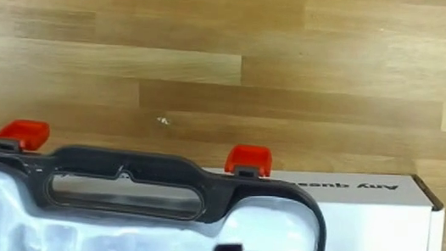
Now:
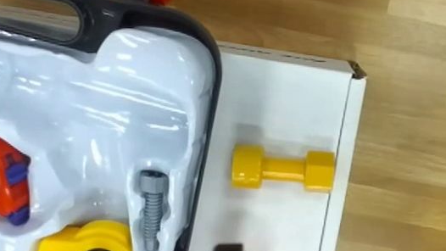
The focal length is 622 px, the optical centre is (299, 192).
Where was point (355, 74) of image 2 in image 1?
[434, 205]
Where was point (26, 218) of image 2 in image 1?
out of view
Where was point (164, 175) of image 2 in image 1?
out of view
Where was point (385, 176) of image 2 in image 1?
out of view
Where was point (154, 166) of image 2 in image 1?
out of view
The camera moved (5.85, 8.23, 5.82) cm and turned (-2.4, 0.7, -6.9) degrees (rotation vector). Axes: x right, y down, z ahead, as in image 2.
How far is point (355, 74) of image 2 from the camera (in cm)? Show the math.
Same point in image 1: (434, 205)
Lens distortion: small
Without the rotation = (434, 205) rotated by (2.4, -0.7, 6.9) degrees = (425, 195)
Shift in y = 195 - 74 = 121 px
Pixels from centre = 195 - 192 = 3 px
Depth = (focal length * move down - pixels from centre * move ahead) / shift = (622 * 8.23 - 3 * 5.82) / 121 = (5119.06 - 17.46) / 121 = 5101.6 / 121 = 42.2 cm
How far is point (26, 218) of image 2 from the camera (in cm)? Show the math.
Same point in image 1: out of view, so can't triangulate
Depth: about 40.8 cm
